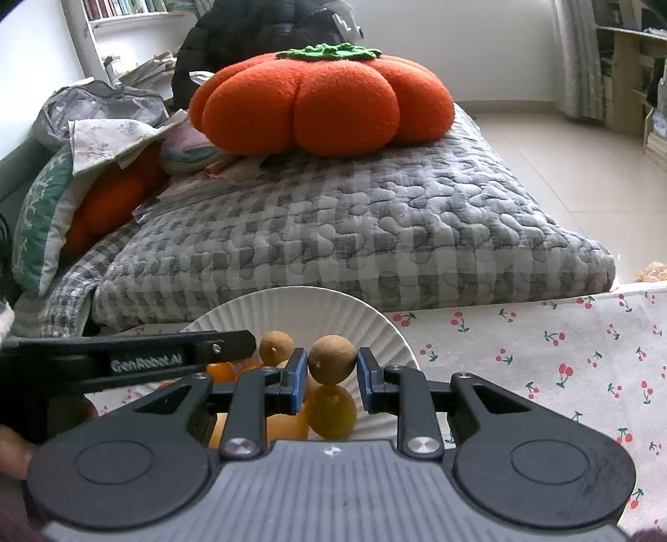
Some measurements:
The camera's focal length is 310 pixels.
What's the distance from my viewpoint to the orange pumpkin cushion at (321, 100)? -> 27.1 centimetres, roughly.
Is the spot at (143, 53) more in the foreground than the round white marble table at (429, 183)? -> I can't tell, because I don't see any round white marble table.
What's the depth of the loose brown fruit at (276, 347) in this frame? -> I'd say 19.8 centimetres.
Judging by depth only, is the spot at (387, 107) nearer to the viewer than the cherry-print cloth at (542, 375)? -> No.
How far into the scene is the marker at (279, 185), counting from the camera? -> I can't spot any marker.
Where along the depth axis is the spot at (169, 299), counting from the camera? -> Around 30.1 centimetres.
